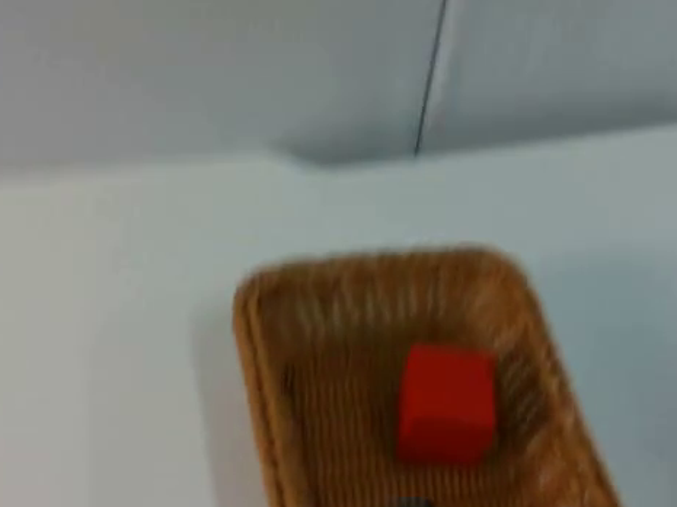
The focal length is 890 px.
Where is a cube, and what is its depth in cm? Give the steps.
Pixel: (446, 401)
Endpoints: (443, 462), (452, 347)
Span in pixels = sqrt((452 - 443)^2 + (462 - 347)^2) = 115 px
Physical span ≈ 6.7 cm
Distance = focal length * physical span / span in pixels = 890 * 6.7 / 115 = 51.9 cm
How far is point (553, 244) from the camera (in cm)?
68.8
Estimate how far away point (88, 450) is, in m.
0.53
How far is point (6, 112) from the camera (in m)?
0.60
